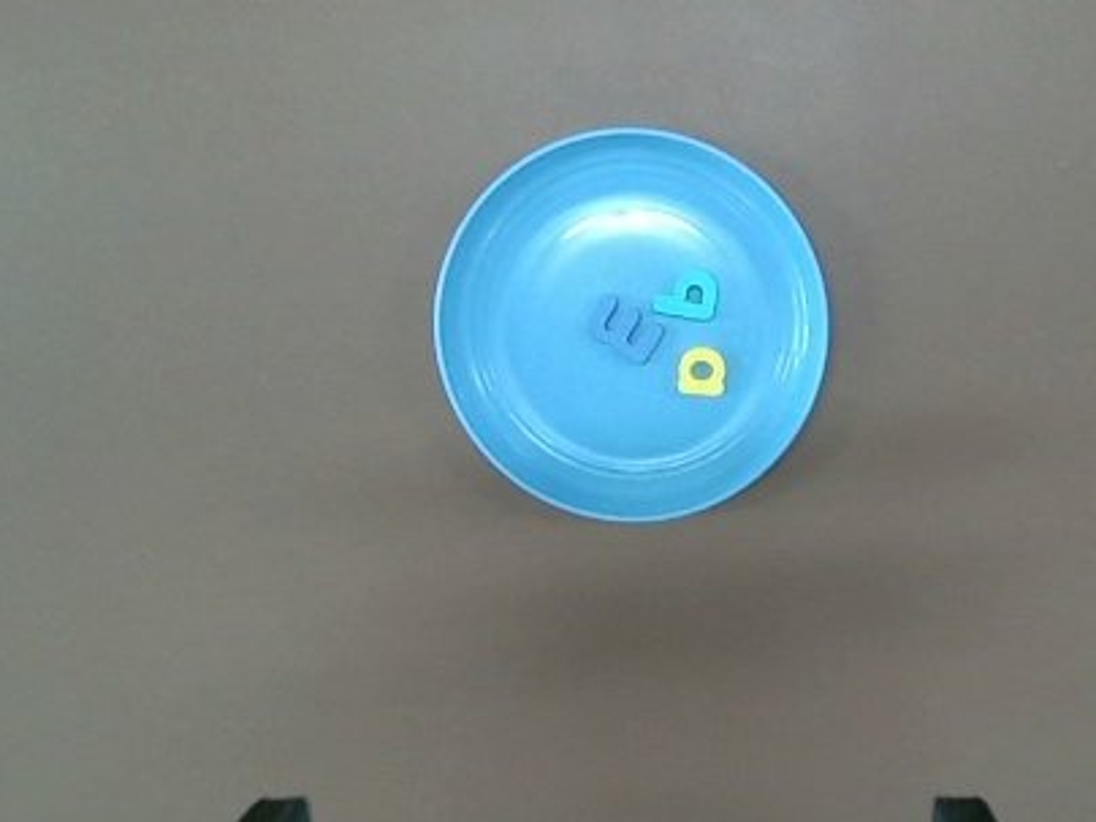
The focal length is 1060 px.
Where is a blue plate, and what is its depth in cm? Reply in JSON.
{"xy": [538, 427], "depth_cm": 54.9}
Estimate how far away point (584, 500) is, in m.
0.544
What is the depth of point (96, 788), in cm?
60.0
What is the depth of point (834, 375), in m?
0.552
